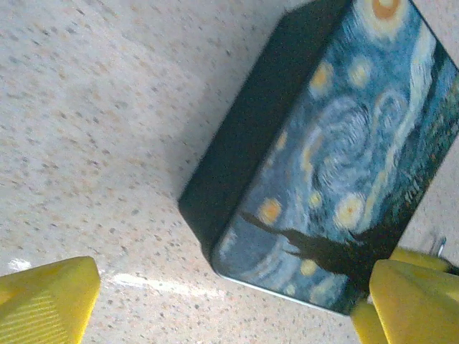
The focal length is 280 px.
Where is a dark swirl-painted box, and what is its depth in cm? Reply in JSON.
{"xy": [308, 185], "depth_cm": 14.4}
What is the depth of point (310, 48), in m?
0.140
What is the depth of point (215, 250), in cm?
13.2
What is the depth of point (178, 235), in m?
0.205
